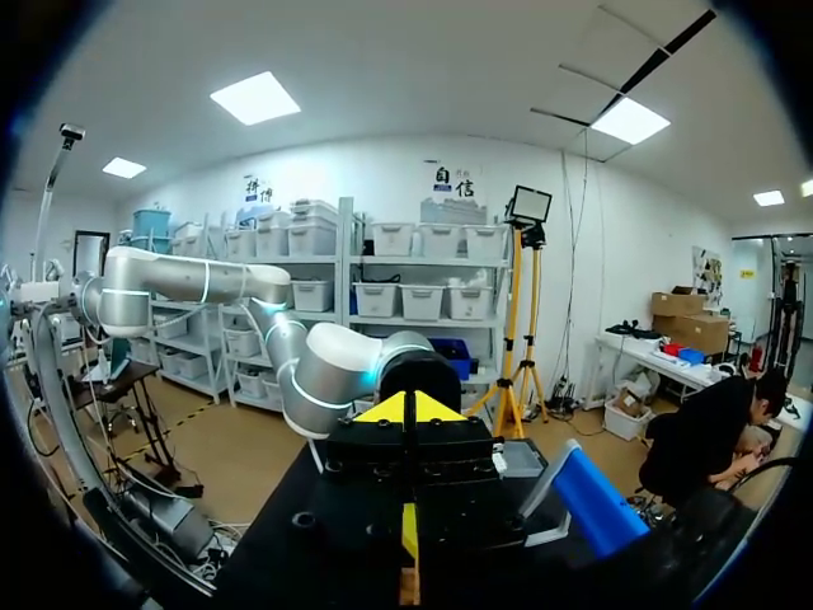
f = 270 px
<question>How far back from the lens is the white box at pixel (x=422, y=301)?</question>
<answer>About 5.7ft.</answer>
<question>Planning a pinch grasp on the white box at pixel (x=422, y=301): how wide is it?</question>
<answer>About 0.8ft.</answer>
